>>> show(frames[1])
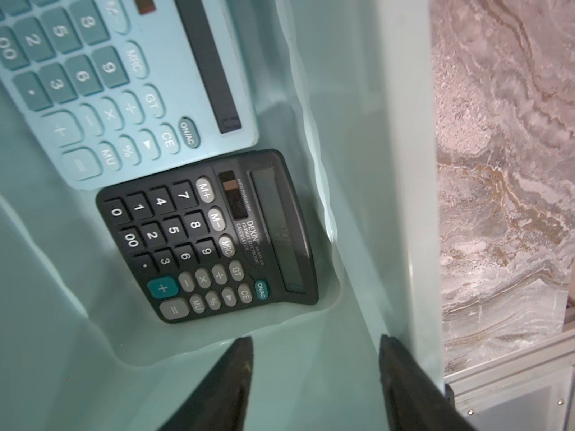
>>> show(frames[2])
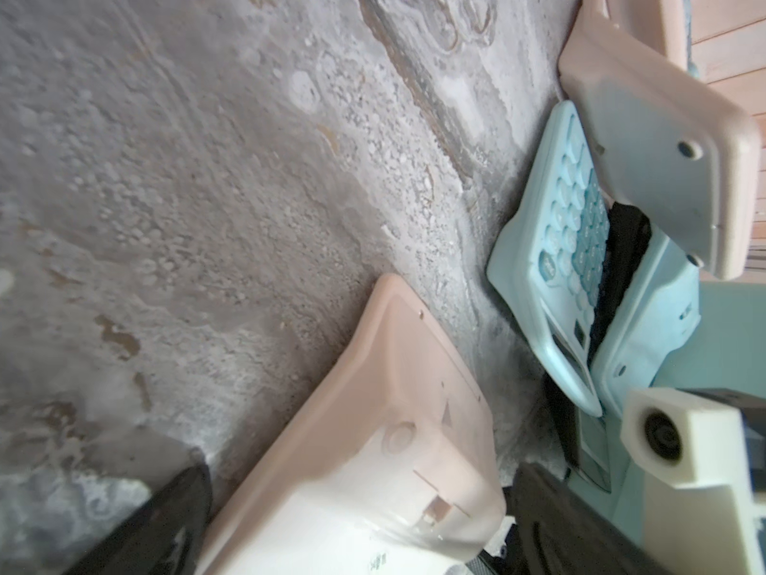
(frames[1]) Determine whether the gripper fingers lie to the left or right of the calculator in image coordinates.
right
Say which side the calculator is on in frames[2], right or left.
right
